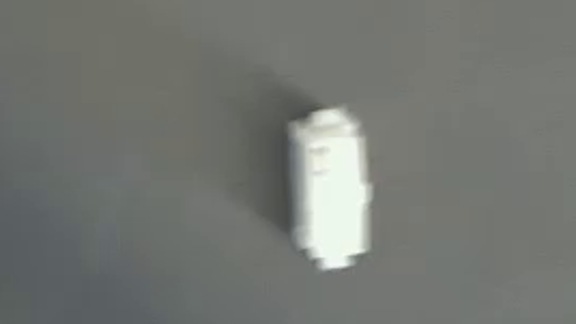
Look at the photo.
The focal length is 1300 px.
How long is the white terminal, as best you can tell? 3.3 centimeters
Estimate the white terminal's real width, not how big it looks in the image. 1.6 centimeters
